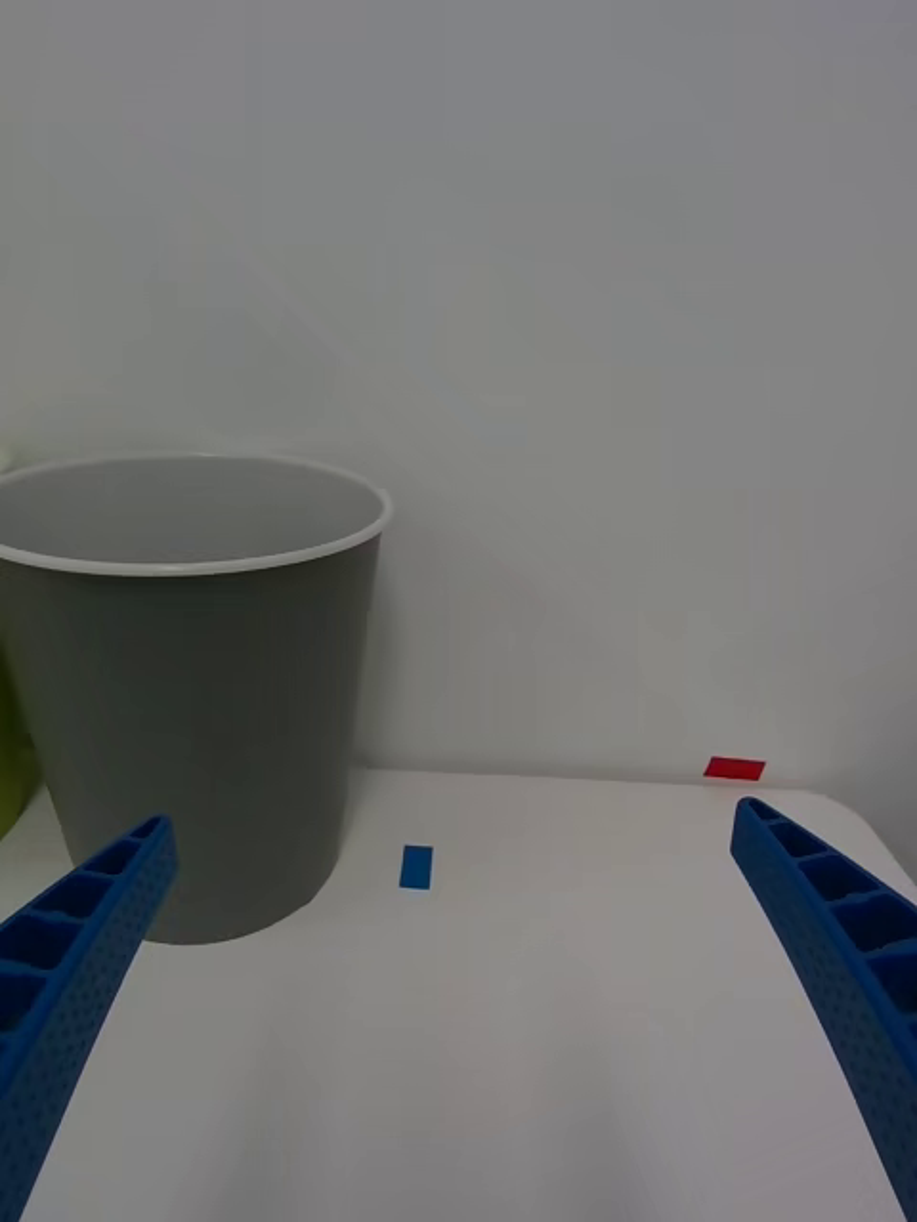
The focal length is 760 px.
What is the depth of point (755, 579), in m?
0.514
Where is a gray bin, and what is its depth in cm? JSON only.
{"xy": [190, 709], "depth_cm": 33.1}
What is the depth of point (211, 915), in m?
0.397
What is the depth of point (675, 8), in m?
0.378
